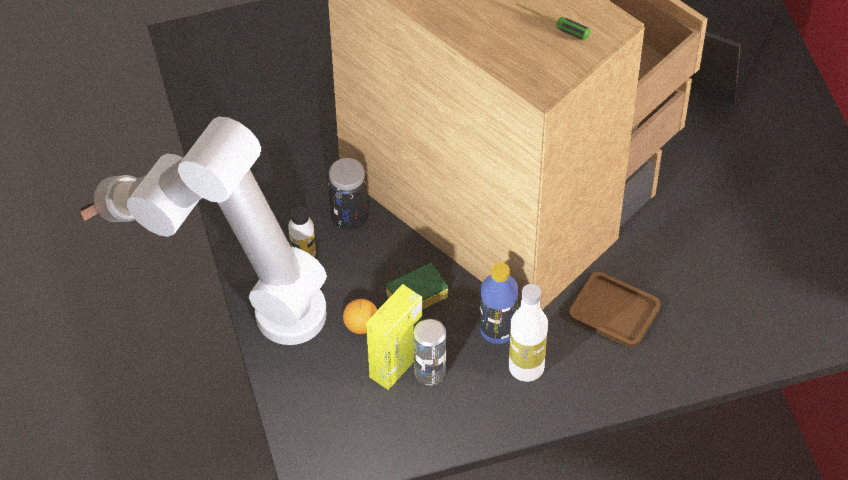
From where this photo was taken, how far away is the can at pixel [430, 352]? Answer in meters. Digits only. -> 3.34
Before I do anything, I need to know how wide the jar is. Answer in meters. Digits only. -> 0.06
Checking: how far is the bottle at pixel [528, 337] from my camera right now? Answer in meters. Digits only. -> 3.32
